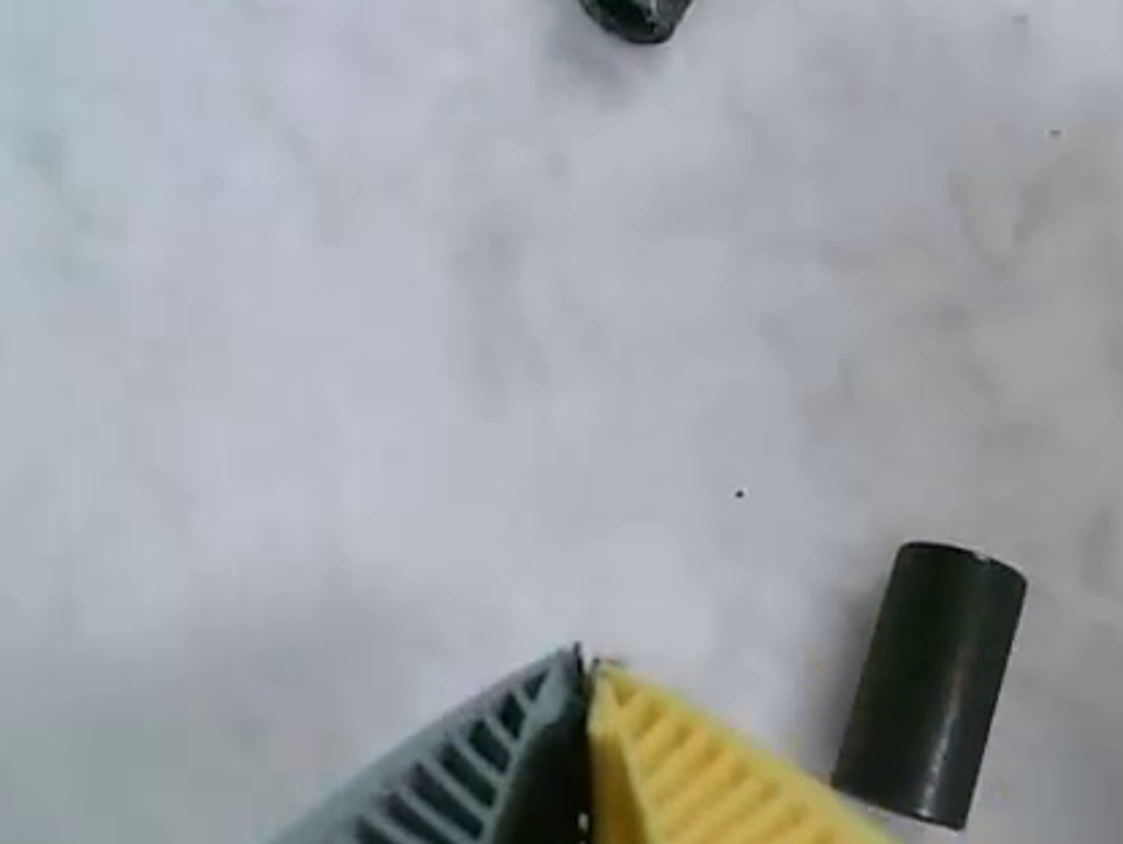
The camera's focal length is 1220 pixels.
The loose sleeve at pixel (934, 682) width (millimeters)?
17 mm

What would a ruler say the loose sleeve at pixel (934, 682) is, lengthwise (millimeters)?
34 mm

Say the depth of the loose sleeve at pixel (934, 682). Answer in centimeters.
15.4 cm

